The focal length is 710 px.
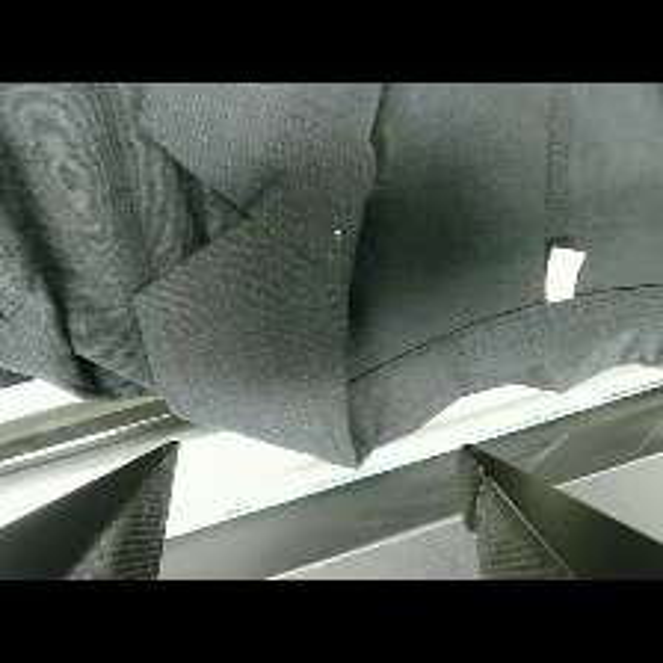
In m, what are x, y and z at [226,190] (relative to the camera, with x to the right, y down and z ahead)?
(-0.024, -0.044, 0.206)

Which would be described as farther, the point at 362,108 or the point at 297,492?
the point at 297,492

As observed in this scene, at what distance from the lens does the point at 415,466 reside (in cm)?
30.2

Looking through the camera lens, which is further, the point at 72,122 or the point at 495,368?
the point at 495,368

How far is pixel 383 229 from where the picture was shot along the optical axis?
228 millimetres

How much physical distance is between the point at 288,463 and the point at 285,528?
1.03 inches

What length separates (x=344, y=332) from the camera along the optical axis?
21.2 cm

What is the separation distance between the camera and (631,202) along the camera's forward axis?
0.834 ft

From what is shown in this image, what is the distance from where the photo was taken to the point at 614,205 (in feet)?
0.83

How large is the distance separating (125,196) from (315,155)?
2.18 inches

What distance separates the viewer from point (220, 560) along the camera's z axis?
280 millimetres

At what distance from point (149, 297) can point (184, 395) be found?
3.4cm

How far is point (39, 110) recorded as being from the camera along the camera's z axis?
0.606ft

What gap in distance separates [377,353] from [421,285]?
28 mm

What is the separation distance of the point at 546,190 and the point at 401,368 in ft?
0.25

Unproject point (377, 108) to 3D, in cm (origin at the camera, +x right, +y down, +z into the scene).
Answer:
(2.0, -6.8, 20.4)

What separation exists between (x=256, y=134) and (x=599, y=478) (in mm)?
205

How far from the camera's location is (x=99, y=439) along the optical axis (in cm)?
26.5

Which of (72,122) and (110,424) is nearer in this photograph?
(72,122)

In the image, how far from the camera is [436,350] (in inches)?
9.89

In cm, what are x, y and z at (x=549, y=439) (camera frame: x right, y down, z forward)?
(10.4, 4.2, 30.8)
